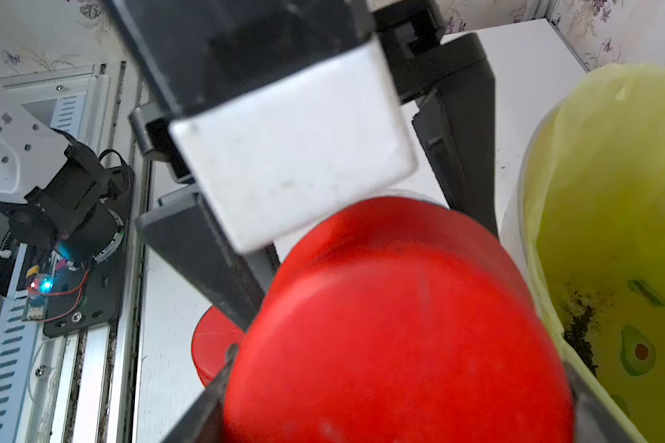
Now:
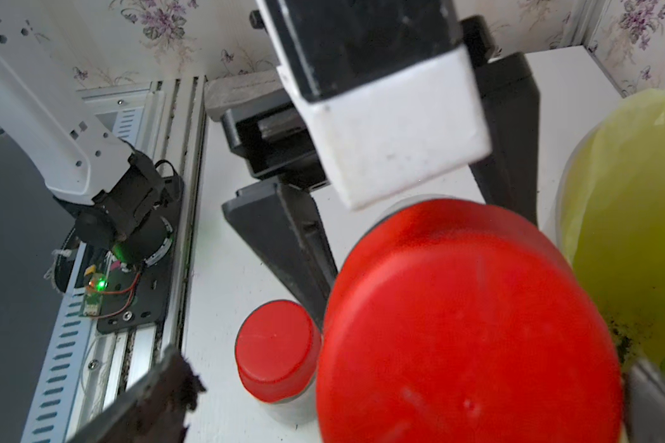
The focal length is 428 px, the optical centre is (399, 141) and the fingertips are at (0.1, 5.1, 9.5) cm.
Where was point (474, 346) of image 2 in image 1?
[404, 376]
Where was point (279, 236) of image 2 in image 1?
[204, 251]
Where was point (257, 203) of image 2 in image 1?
[176, 217]
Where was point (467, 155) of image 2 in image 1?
[388, 176]
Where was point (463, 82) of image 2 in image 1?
[377, 86]
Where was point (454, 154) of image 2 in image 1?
[371, 176]
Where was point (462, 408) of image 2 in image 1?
out of view
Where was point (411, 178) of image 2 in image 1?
[316, 209]
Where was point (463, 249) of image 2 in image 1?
[397, 269]
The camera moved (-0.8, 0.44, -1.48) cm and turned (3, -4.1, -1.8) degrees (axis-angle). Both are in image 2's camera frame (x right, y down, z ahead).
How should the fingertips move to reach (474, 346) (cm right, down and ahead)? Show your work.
In image 1: (404, 376)
Lens distortion: small
Without the rotation = (404, 376) rotated by (-3, 4.1, 1.8) degrees = (427, 407)
Disparity in y = 407 - 346 = 61 px
Pixels from centre = 407 - 141 = 266 px
Depth = (focal length · move down - pixels from centre · move ahead) / disparity = (428 · 0.44 - 266 · (-1.48)) / 61 = (188.32 - (-393.68)) / 61 = 582 / 61 = 9.5 cm
Right of the camera ≈ 1.7 cm
Down from the camera ≈ 4.3 cm
From the fingertips = (right, down, depth) - fingertips = (1.7, 4.3, 9.5) - (0.1, 5.1, 9.5) = (1.6, -0.8, 0.0) cm
Is that point where the fingertips would close? yes
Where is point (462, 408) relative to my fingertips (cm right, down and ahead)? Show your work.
In image 1: out of view, so can't triangulate
Depth by eye ≈ 8.5 cm
Right of the camera ≈ 1.3 cm
Down from the camera ≈ 5.0 cm
From the fingertips = (right, down, depth) - fingertips = (1.3, 5.0, 8.5) - (0.1, 5.1, 9.5) = (1.2, -0.1, -1.0) cm
Is that point where the fingertips would close? yes
